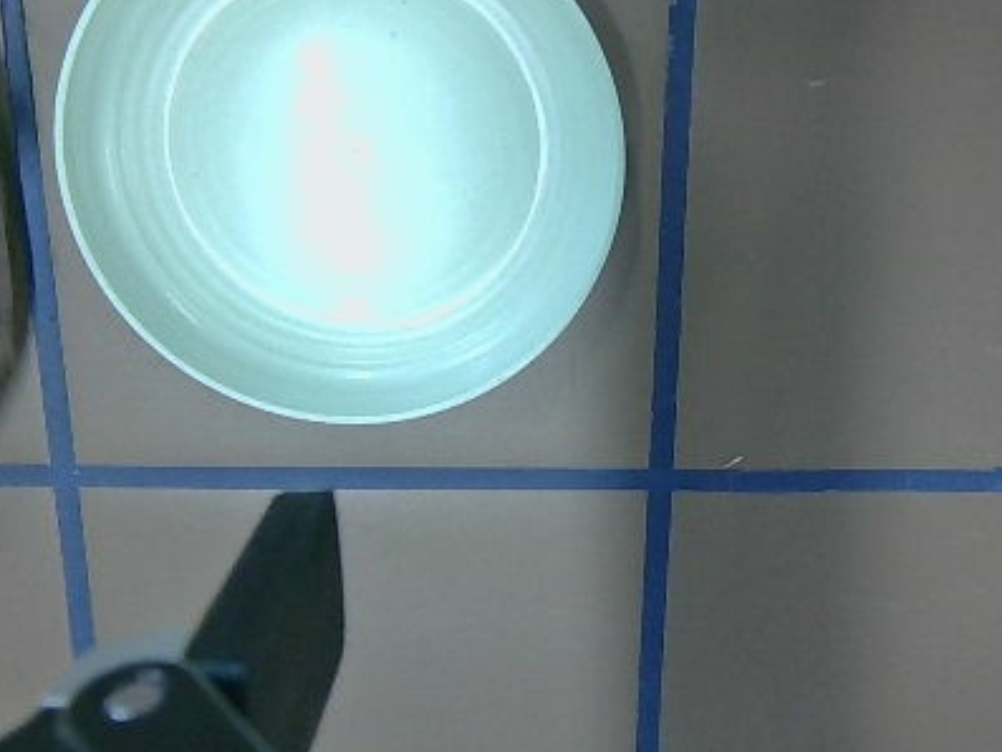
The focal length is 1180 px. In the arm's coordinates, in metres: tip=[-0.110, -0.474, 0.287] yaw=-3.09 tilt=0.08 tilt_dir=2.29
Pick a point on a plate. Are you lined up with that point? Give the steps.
Plate: pixel (344, 152)
Where the gripper would land: (621, 135)
Error right in the image: about -0.100 m
Error up in the image: about -0.007 m
Image right, in the arm's axes = (cos(yaw), sin(yaw)) = (cos(-3.09), sin(-3.09)) = (-0.999, -0.052)
Image up, in the arm's axes = (-sin(yaw), cos(yaw)) = (0.052, -0.999)
Move = error right * image right + error up * image up = -0.100 * (-0.999, -0.052) + (-0.007) * (0.052, -0.999) = (0.100, 0.012) m
New position = tip + move = (-0.110, -0.474) + (0.100, 0.012) = (-0.010, -0.462) m
Distance to move = sqrt(0.100^2 + 0.012^2) = 0.101 m
Lined up (within 0.02 m)? 0.101 >= 0.02, so no
